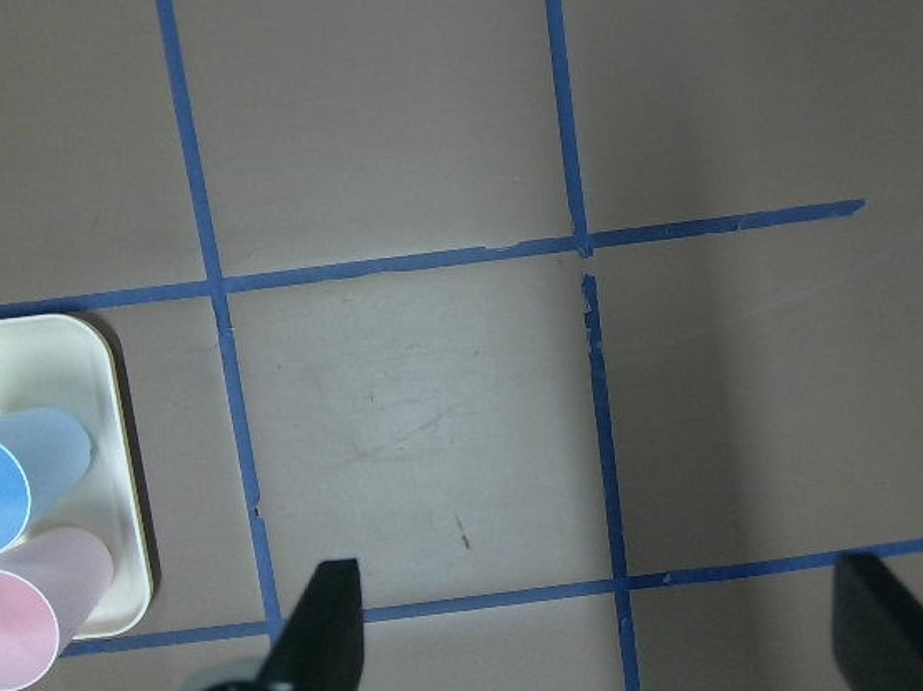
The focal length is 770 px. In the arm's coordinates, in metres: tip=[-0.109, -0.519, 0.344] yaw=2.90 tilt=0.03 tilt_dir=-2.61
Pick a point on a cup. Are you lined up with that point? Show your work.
Cup: pixel (52, 578)
Where the gripper would land: (543, 334)
Gap right in the picture ≈ -0.302 m
Gap up in the picture ≈ -0.133 m
Picture right, in the arm's axes = (cos(yaw), sin(yaw)) = (cos(2.90), sin(2.90)) = (-0.971, 0.239)
Picture up, in the arm's axes = (-sin(yaw), cos(yaw)) = (-0.239, -0.971)
Move = gap right × picture right + gap up × picture up = -0.302 × (-0.971, 0.239) + (-0.133) × (-0.239, -0.971) = (0.325, 0.057) m
Target = tip + move = (-0.109, -0.519) + (0.325, 0.057) = (0.216, -0.462) m
Distance to move = √(0.325² + 0.057²) = 0.330 m
Lined up (within 0.02 m)? 0.330 ≥ 0.02, so no
